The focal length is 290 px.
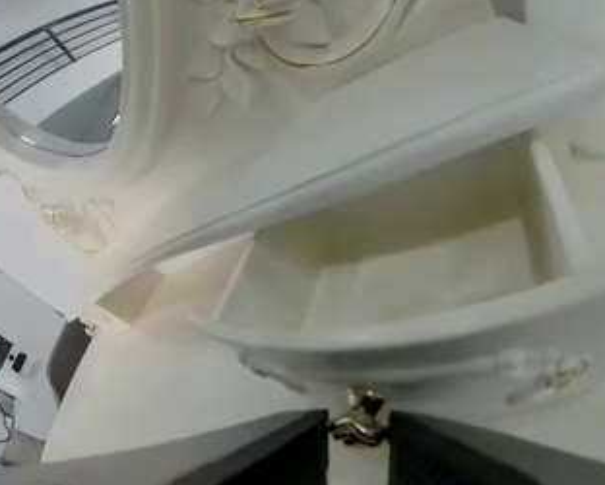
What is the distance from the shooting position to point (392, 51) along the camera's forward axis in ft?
0.597

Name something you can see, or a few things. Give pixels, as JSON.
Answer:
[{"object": "small metal knob", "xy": [361, 420]}, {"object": "small drawer", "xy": [417, 272]}]

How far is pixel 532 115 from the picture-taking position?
0.072 m

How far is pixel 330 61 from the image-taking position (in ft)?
0.649

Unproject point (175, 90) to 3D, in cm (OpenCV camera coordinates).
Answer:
(-11.6, -13.4, 25.0)

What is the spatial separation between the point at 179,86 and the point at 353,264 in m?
0.217

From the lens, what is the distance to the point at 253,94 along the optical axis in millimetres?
241

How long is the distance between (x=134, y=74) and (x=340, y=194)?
24.5 cm

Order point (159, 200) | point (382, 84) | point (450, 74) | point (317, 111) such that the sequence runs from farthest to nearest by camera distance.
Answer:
point (159, 200), point (317, 111), point (382, 84), point (450, 74)

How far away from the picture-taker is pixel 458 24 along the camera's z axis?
15.5cm

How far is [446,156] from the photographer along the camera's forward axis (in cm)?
9.0

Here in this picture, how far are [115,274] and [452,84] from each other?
35.0 cm

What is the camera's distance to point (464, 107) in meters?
0.086

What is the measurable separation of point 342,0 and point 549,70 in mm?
155

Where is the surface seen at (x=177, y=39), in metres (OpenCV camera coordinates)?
(-0.105, -0.161, 0.214)

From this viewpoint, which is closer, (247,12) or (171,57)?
(247,12)

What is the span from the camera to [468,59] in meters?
0.116

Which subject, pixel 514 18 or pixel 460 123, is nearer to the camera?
pixel 460 123
